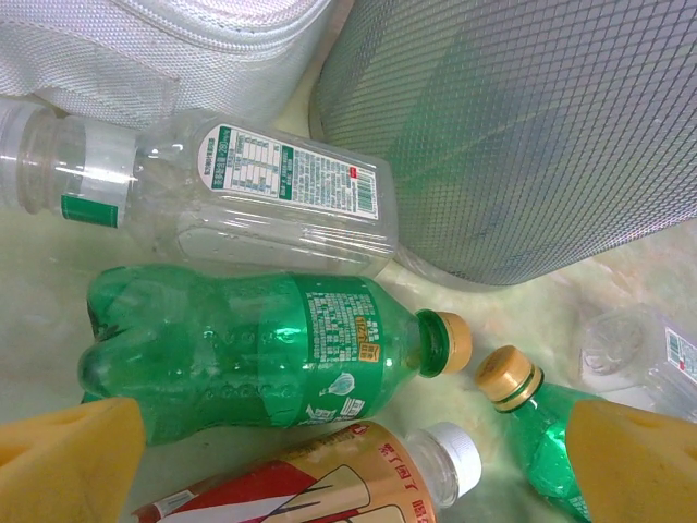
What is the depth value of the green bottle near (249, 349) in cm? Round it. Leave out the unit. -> 14
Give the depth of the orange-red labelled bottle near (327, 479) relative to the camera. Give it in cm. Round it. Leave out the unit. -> 14
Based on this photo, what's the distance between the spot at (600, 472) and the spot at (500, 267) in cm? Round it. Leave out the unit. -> 17
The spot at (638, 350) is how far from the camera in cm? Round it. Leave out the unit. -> 27
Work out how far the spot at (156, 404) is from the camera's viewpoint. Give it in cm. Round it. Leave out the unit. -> 13
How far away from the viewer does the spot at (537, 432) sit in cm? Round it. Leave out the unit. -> 22
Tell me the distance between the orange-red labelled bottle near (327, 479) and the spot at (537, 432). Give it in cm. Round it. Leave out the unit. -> 13
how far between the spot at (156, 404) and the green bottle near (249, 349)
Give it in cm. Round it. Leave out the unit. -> 3
